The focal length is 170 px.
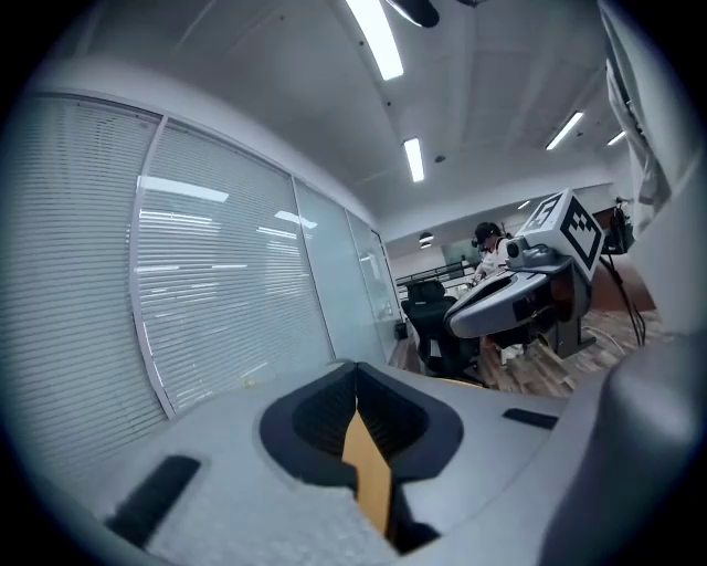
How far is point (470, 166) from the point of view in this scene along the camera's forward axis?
317.2 centimetres

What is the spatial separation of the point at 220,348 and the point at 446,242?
6295mm

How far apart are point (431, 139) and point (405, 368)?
4058 millimetres

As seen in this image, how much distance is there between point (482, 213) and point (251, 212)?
4856 mm

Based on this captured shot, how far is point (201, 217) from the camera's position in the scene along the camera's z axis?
62.5 centimetres

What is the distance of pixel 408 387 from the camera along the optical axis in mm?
70

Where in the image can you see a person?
(486, 239)

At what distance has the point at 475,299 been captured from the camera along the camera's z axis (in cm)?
17.0

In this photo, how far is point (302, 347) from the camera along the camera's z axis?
3.393 feet

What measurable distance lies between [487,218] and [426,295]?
181.42 inches

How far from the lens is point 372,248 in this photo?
3.321 meters

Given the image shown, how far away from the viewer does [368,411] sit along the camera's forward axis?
0.088 m

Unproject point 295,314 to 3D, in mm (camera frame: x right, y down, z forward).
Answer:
(-380, 217, 1069)

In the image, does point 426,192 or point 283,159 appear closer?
point 283,159

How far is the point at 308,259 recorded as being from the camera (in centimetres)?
134.9

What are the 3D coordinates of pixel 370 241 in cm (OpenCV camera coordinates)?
(36.8, -82.5, 331.7)

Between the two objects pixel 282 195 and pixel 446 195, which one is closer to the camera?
pixel 282 195

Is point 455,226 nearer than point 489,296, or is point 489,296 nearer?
point 489,296
